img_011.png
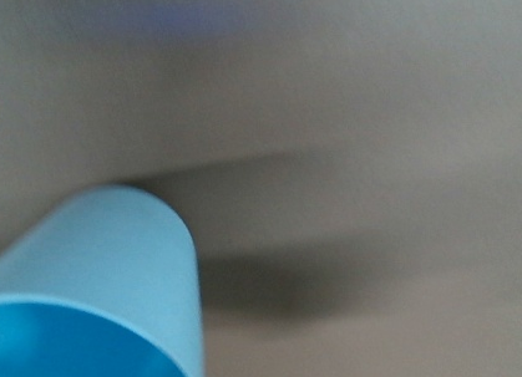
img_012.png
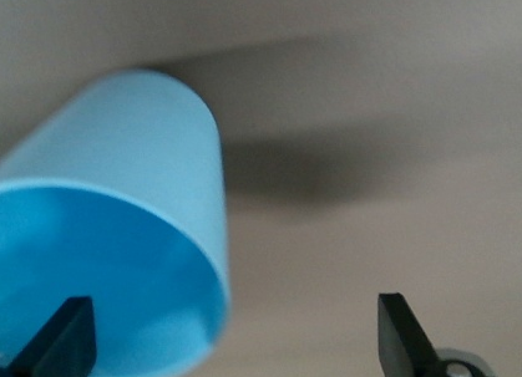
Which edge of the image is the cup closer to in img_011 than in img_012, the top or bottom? Bottom
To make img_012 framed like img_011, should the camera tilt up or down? Up
